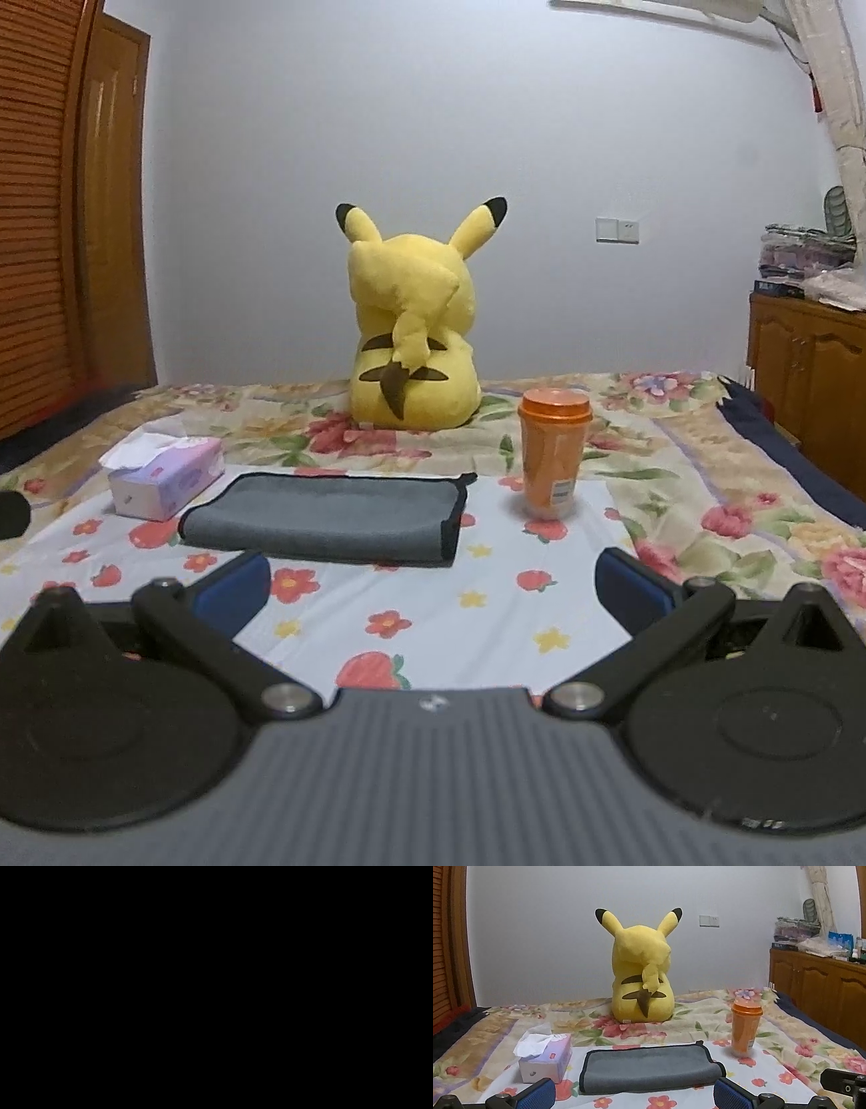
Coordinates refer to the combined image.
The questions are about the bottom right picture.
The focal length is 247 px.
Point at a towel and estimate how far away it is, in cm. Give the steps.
Pixel: (651, 1067)
Endpoints: (580, 1074), (720, 1063)
Size in pixels = sqrt((720 - 580)^2 + (1074 - 1063)^2) = 140 px
Physical size: about 29.7 cm
Depth = focal length * physical size / size in pixels = 247 * 29.7 / 140 = 52.4 cm
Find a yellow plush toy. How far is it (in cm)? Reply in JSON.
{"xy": [642, 980], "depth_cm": 84.0}
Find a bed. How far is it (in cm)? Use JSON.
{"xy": [469, 1046], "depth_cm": 63.6}
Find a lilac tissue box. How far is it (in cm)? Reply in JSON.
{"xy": [547, 1062], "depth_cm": 48.0}
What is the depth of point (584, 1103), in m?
0.44
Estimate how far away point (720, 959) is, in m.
1.89
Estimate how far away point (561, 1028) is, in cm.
88.0
